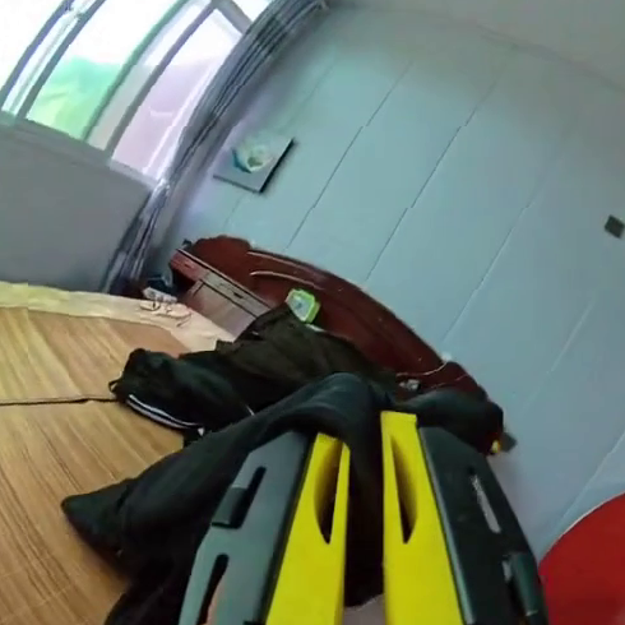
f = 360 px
Query: distance from camera to the point at column 59, row 441?
Result: 70 cm
Query: camera to the point at column 177, row 410 longer than camera to the point at column 347, row 278?
Result: No
Query: For this image, determine the depth of the point at column 112, row 466.
Result: 72 cm
